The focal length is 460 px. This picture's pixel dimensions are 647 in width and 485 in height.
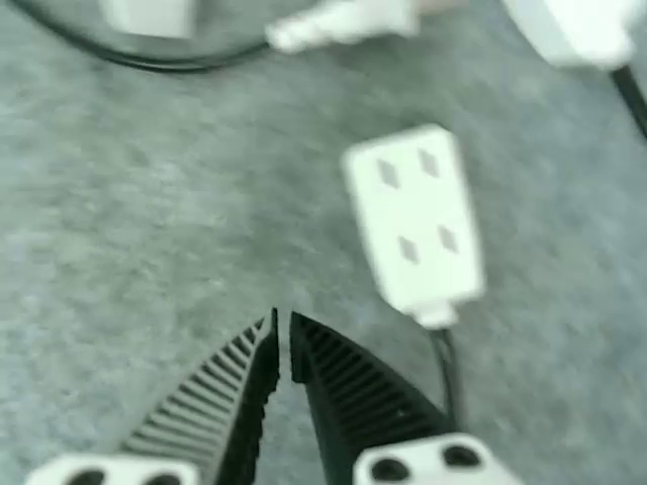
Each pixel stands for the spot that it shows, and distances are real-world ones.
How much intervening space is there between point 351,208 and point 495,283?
59 millimetres

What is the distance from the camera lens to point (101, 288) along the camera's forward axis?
161 mm

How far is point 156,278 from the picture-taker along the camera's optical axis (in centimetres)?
16.2

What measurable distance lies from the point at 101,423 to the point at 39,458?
27mm

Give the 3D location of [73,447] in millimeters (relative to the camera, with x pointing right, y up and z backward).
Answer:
(-90, -78, -172)

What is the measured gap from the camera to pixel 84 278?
0.527 feet

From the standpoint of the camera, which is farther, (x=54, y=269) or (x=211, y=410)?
(x=54, y=269)

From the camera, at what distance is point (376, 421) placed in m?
0.087

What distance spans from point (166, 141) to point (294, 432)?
112 mm

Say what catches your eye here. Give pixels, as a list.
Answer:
- double socket block (414, 216)

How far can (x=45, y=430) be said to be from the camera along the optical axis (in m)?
0.170

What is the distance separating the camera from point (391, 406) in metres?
0.091

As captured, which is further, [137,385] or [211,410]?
[137,385]

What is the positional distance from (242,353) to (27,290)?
9.8 cm

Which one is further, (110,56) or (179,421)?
(110,56)

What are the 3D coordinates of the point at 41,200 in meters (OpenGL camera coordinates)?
(-0.092, 0.013, -0.156)

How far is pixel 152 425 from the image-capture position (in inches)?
3.35

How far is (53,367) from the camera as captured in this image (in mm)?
165
